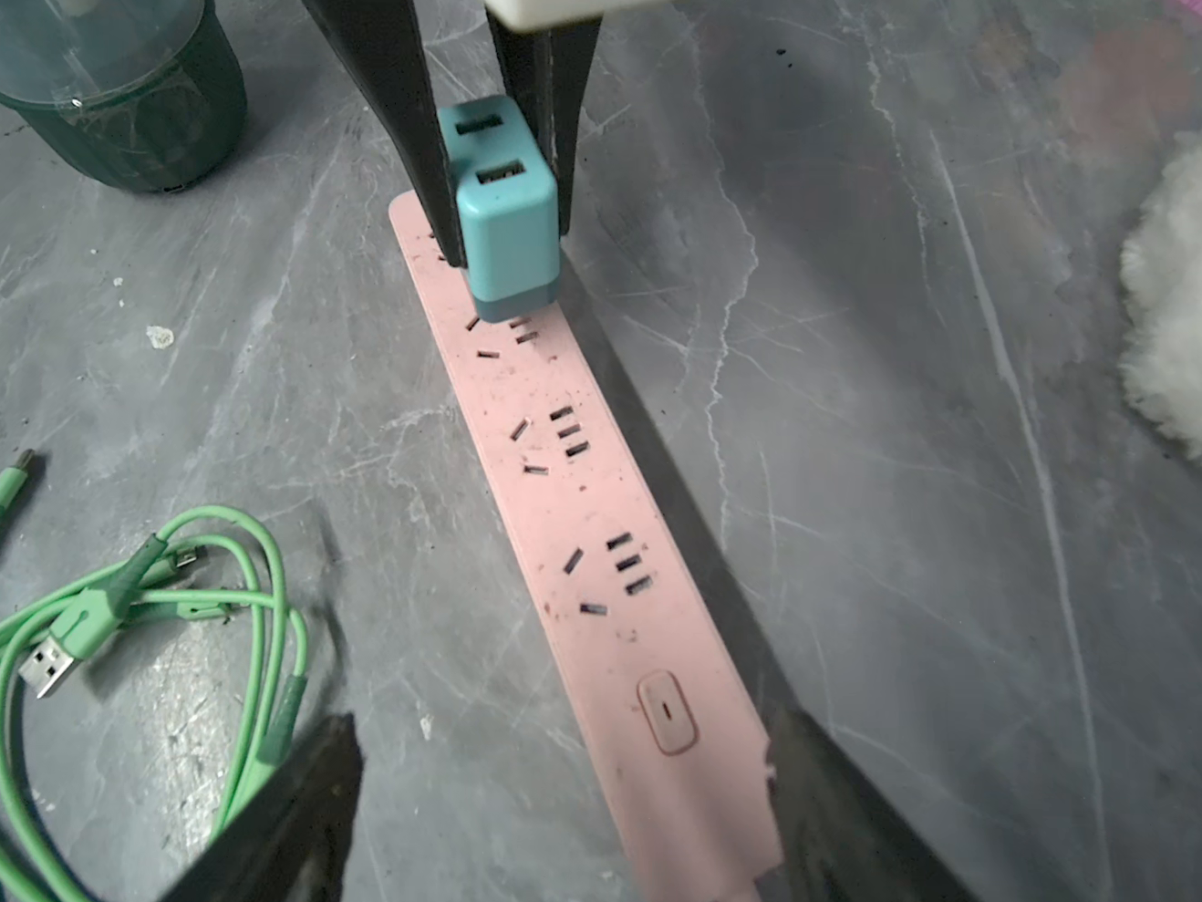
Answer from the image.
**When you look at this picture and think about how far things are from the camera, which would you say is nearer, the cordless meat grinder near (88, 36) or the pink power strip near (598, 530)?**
The pink power strip

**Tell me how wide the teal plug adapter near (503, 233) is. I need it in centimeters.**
2.5 cm

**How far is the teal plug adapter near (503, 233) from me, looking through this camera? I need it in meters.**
0.156 m

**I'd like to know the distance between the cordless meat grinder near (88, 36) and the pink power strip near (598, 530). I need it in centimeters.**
23.8 cm

